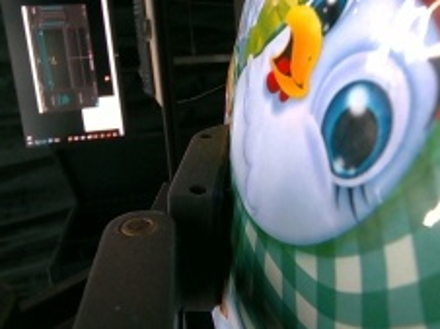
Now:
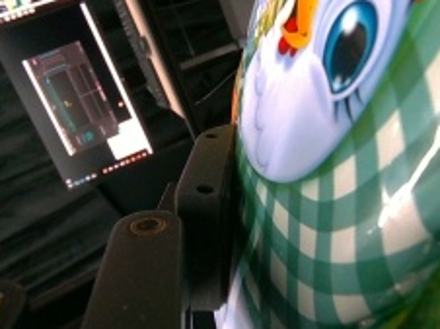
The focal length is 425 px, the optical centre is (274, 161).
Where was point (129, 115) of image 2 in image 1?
[112, 92]
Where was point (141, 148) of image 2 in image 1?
[113, 128]
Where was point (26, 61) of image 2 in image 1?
[25, 7]
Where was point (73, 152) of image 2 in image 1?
[43, 111]
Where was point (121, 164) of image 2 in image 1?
[88, 137]
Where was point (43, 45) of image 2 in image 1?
out of view
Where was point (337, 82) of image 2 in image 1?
moved
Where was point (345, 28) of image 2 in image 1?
moved
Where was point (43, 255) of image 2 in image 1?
out of view
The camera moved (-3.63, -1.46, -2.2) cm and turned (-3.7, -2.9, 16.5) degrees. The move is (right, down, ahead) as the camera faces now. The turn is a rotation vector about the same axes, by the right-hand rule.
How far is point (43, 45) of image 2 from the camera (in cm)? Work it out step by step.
Same point in image 1: out of view, so can't triangulate
Depth ≈ 147.9 cm
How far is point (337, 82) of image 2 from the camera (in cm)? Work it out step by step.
Same point in image 1: it moved, so can't triangulate
Depth ≈ 7.0 cm
